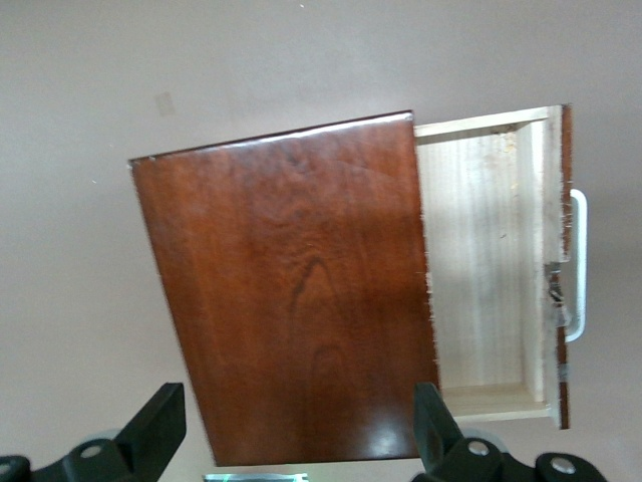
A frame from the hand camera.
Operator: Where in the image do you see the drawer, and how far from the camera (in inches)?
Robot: 486,261, 16.8 in
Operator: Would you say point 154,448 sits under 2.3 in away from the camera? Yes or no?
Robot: no
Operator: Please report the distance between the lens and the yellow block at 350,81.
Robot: yellow block not found
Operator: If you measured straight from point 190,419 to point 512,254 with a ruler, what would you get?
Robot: 23.3 in
